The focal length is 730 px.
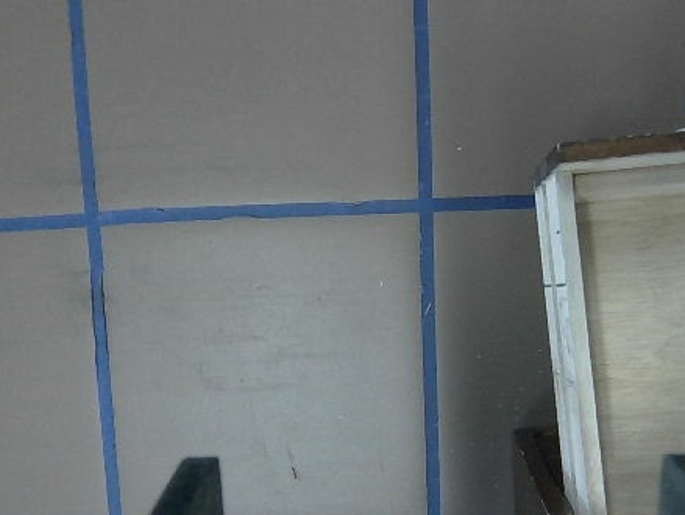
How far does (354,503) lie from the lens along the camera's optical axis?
53.0 cm

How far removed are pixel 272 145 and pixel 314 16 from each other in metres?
0.093

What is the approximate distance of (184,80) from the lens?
0.521m

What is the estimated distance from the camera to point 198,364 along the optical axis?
534mm

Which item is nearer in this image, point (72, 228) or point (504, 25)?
point (504, 25)

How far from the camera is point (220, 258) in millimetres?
527

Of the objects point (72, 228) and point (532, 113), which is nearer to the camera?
point (532, 113)

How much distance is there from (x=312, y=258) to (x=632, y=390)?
0.235 meters

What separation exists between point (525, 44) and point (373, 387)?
0.261 meters

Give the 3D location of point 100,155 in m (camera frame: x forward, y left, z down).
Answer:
(0.530, 0.170, -0.072)

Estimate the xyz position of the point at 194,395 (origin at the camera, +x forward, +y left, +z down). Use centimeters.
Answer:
(53.6, 10.8, 10.1)

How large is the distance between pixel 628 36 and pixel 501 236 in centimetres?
15.9

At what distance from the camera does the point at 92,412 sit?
54.4cm

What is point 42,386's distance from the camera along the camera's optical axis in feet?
1.794

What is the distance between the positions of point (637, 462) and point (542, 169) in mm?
167

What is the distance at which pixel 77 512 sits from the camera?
0.551 m

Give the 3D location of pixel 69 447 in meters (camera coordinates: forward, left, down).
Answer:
(0.548, 0.202, 0.141)

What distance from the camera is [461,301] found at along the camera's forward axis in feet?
1.681

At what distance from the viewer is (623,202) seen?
0.395 m

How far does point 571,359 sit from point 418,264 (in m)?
0.180

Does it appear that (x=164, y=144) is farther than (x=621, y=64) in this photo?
Yes
